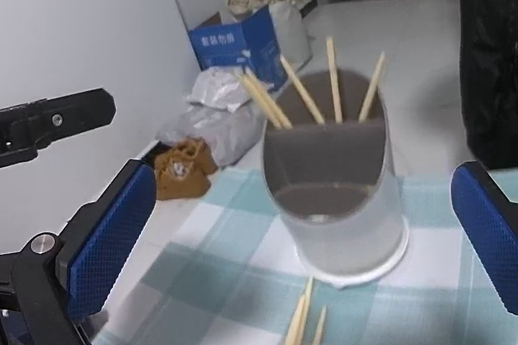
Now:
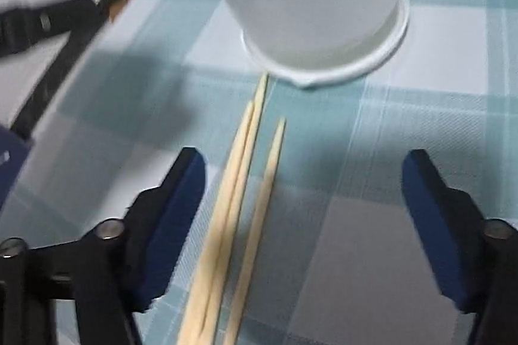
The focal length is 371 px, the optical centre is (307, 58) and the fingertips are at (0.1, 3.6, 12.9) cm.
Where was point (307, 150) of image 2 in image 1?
[341, 327]
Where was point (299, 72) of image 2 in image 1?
[335, 277]
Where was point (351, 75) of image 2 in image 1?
[370, 279]
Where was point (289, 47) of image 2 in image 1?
[331, 265]
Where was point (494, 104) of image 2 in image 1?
[462, 293]
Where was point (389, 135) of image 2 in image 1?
[393, 317]
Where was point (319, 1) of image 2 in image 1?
[353, 243]
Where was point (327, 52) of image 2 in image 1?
[355, 267]
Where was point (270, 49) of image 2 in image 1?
[317, 264]
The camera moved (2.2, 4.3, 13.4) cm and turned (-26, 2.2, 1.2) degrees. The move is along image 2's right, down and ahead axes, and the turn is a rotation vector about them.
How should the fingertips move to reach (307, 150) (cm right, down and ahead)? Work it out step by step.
Match in image 1: (341, 327)
Lens distortion: too large to triangulate
Estimated depth ≈ 20.2 cm
Right of the camera ≈ 0.0 cm
Down from the camera ≈ 5.2 cm
From the fingertips = (right, down, depth) - fingertips = (0.0, 5.2, 20.2) - (0.1, 3.6, 12.9) = (-0.1, 1.6, 7.3) cm
Between the fingers? no
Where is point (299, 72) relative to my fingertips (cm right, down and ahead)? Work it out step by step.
Match in image 1: (335, 277)
Lens distortion: too large to triangulate
Estimated depth ≈ 22.0 cm
Right of the camera = (x - centre x) · depth / focal length = (299 - 307) · 22.0 / 371 = -0.5 cm
Down from the camera = (y - centre y) · depth / focal length = (72 - 58) · 22.0 / 371 = 0.8 cm
From the fingertips = (right, down, depth) - fingertips = (-0.5, 0.8, 22.0) - (0.1, 3.6, 12.9) = (-0.6, -2.8, 9.1) cm
Between the fingers? no
